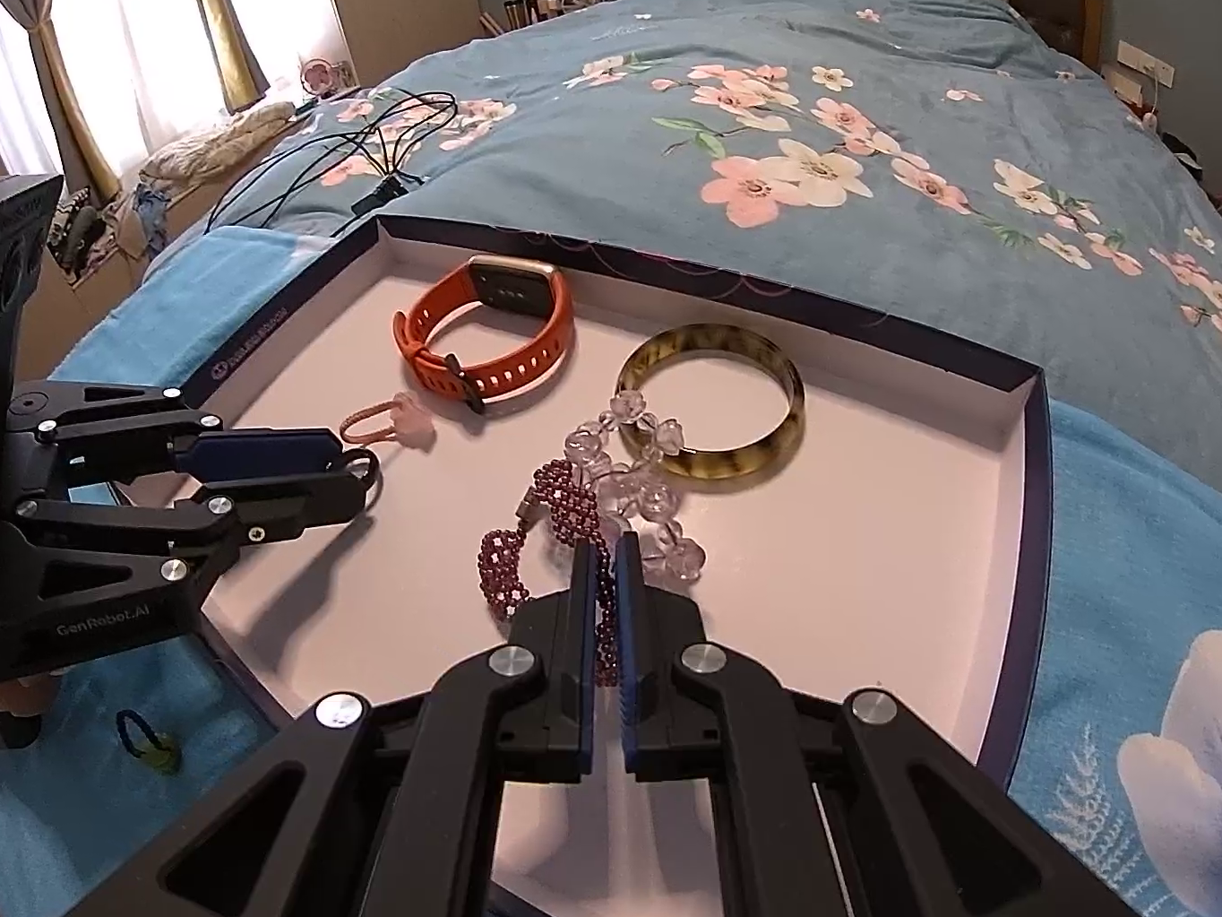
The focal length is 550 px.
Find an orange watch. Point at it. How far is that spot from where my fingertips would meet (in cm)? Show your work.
Where the fingertips would meet: at (604, 571), depth ≈ 12.9 cm
Orange watch: at (509, 285), depth ≈ 21.1 cm
Ahead = object depth - fingertip depth = 21.1 - 12.9 = 8.2 cm
Right of the fingertips ≈ -3.7 cm
Down from the fingertips ≈ -8.9 cm
Total distance = sqrt(ahead^2 + right^2 + down^2) = sqrt(8.2^2 + (-3.7)^2 + (-8.9)^2) = 12.7 cm
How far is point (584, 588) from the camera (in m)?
0.10
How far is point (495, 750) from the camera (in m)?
0.06
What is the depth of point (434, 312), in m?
0.22
